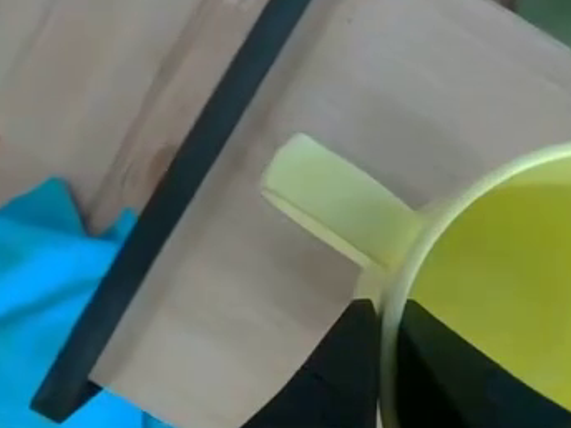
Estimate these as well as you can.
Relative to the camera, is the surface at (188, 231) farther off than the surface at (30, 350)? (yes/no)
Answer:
No.
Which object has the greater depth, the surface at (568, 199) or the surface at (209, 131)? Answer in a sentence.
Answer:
Comparing the surface at (209, 131) and the surface at (568, 199), the more distant object is the surface at (209, 131).
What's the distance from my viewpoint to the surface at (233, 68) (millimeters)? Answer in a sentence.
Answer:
The photo places the surface at (233, 68) at a depth of 168 millimetres.
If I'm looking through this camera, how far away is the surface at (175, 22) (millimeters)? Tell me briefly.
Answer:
The depth of the surface at (175, 22) is 352 millimetres.
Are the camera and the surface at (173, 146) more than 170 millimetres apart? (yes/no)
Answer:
Yes.
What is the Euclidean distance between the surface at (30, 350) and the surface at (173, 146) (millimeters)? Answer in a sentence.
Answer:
The Euclidean distance from the surface at (30, 350) to the surface at (173, 146) measures 147 millimetres.
